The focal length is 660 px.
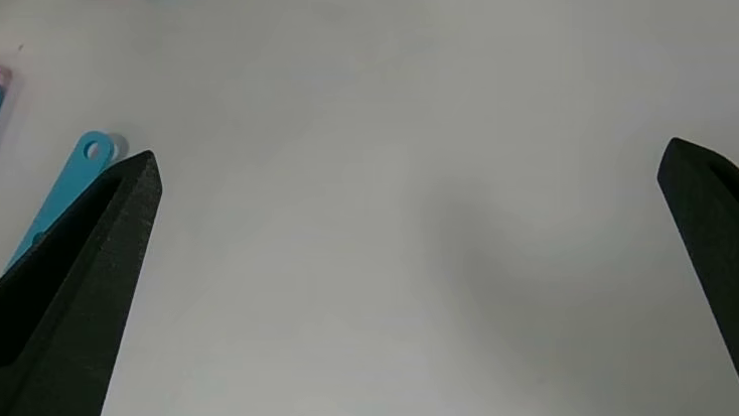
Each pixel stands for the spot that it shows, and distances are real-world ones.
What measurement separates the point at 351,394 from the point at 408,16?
0.18m

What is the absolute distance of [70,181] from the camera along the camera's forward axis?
31.8 centimetres

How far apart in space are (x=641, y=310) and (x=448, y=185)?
0.09m

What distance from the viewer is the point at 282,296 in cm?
29.1

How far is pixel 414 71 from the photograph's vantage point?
0.31m

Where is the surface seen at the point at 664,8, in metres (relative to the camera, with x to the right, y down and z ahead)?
(0.131, -0.088, 0.289)

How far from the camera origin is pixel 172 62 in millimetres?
336

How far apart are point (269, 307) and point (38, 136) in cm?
16.3

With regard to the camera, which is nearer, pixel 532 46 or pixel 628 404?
pixel 628 404

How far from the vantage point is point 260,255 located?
0.30 metres

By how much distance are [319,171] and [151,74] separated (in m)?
0.11

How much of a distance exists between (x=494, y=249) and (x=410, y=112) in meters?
0.07

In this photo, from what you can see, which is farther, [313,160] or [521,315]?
[313,160]

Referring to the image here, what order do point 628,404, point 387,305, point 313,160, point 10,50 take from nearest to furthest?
point 628,404 → point 387,305 → point 313,160 → point 10,50

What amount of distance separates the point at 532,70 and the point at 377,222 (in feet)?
0.32

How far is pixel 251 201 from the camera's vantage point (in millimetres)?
306

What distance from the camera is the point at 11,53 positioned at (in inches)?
14.22

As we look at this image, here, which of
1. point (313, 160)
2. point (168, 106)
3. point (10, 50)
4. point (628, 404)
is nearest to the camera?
point (628, 404)

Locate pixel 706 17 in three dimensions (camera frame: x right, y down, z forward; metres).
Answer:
(0.146, -0.083, 0.284)

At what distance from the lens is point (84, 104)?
342 millimetres

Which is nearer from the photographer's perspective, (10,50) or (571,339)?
(571,339)

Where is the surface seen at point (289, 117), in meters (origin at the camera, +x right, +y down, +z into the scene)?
(-0.039, -0.044, 0.314)

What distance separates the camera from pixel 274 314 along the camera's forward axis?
28.9 cm
